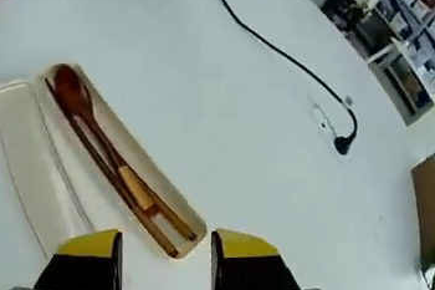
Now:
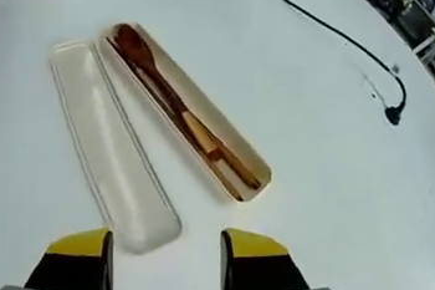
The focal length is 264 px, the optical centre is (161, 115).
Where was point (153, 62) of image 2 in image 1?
[91, 110]
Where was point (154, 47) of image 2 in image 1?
[93, 92]
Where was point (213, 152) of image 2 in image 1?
[150, 208]
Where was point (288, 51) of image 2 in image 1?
[236, 84]
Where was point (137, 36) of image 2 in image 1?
[76, 79]
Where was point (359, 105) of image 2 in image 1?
[307, 138]
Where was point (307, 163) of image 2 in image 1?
[247, 208]
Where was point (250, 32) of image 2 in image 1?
[197, 65]
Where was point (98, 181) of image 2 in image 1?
[40, 237]
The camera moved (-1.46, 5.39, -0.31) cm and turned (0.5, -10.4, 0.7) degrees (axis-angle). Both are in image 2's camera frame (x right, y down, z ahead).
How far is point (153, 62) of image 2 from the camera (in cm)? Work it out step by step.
In image 1: (91, 110)
Lens distortion: small
Without the rotation = (91, 110) rotated by (-0.5, 10.4, -0.7) degrees = (140, 113)
Parallax in y = 113 − 62 = 51 px
Pixels from centre = 113 − 115 = -2 px
Depth = (focal length × move down − pixels from centre × move ahead) ÷ parallax = (264 × 5.39 − (-2) × (-0.31)) ÷ 51 = (1422.96 − 0.62) ÷ 51 = 1422.34 ÷ 51 = 27.9 cm
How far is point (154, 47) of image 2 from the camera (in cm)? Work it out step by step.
In image 1: (93, 92)
Lens distortion: small
Without the rotation = (93, 92) rotated by (-0.5, 10.4, -0.7) degrees = (142, 95)
Parallax in y = 95 − 47 = 48 px
Pixels from centre = 95 − 115 = -20 px
Depth = (focal length × move down − pixels from centre × move ahead) ÷ parallax = (264 × 5.39 − (-20) × (-0.31)) ÷ 48 = (1422.96 − 6.2) ÷ 48 = 1416.76 ÷ 48 = 29.5 cm
